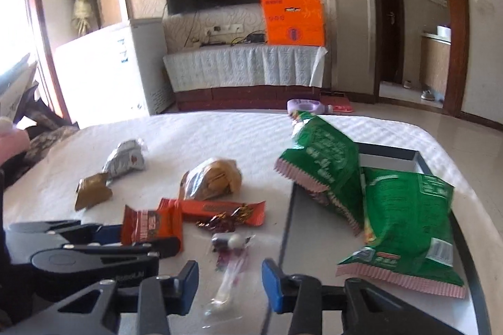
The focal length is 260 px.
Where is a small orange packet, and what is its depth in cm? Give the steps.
Position in the image: (163, 222)
Edges: (121, 227), (182, 227)
Span in the image = 182 - 121 = 61 px
Actual span ≈ 6.2 cm
Distance = focal length · actual span / span in the image = 260 · 6.2 / 61 = 26.4 cm
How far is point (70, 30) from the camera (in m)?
1.757
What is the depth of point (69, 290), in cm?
12.6
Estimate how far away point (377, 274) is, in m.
0.177
